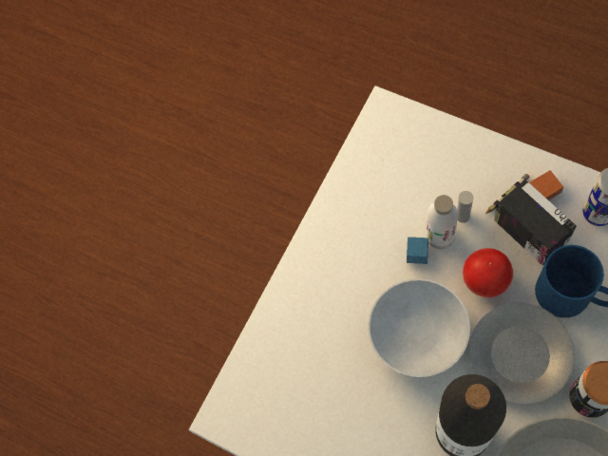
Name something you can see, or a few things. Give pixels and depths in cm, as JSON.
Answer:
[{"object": "bowl", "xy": [419, 328], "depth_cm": 145.4}, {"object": "box", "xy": [534, 221], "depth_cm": 142.1}]

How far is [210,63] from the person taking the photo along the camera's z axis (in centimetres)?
263.8

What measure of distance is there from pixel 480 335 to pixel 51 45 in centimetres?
185.9

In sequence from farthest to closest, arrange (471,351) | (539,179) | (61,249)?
1. (61,249)
2. (539,179)
3. (471,351)

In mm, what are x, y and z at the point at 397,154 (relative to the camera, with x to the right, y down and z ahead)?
(172, -135, 1582)

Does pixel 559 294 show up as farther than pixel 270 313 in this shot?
No

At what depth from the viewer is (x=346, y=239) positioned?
1.532 m

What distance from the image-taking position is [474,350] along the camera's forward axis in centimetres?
141.8

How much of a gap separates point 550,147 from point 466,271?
1113 millimetres

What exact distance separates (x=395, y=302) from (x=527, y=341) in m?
0.226

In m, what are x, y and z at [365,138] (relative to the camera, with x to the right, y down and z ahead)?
(0.114, -0.167, 1.602)

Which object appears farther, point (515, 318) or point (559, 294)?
point (515, 318)

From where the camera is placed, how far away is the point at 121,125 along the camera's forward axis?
2.591m

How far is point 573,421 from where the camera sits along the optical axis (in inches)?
52.59

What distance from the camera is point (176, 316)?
2349 millimetres

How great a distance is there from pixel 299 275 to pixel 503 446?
0.446m

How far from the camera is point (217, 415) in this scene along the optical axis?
1441 millimetres

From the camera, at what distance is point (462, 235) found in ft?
4.958
